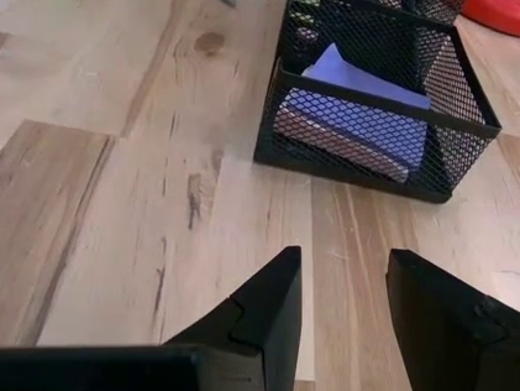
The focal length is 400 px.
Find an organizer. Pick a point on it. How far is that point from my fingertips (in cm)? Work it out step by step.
Where the fingertips would meet: pixel (350, 262), depth ≈ 10.9 cm
Organizer: pixel (384, 139), depth ≈ 18.8 cm
Forward = object depth - fingertip depth = 18.8 - 10.9 = 7.9 cm
Right of the fingertips ≈ 2.4 cm
Down from the fingertips ≈ -4.4 cm
Straight-line distance = √(forward² + right² + down²) = √(7.9² + 2.4² + (-4.4)²) = 9.4 cm
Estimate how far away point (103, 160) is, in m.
0.17
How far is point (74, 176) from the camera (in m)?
0.17
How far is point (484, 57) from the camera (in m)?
0.37
